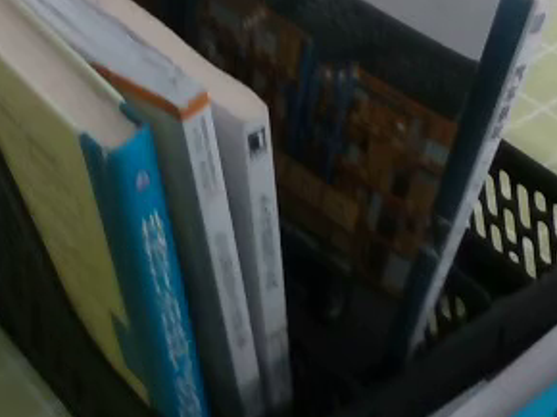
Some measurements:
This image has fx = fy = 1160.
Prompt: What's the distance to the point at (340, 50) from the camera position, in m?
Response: 0.507

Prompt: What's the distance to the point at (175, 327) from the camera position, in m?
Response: 0.456

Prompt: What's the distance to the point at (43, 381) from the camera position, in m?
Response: 0.656

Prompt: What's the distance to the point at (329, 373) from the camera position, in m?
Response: 0.563

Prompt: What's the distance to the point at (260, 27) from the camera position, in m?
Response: 0.537

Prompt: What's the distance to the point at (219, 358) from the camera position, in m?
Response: 0.501

